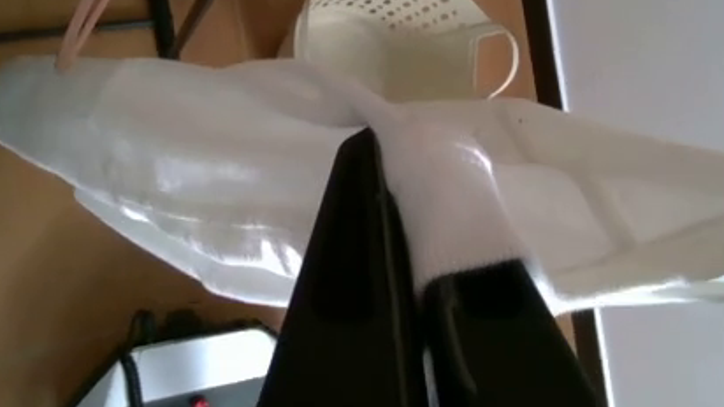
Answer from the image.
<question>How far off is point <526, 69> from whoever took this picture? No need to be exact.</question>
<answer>164cm</answer>
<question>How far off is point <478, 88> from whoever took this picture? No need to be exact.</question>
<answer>120cm</answer>
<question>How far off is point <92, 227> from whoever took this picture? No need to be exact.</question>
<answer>118cm</answer>
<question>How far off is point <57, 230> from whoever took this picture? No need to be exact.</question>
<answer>116cm</answer>
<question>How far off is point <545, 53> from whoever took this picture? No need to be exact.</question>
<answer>160cm</answer>
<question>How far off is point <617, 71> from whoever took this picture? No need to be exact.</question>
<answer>141cm</answer>
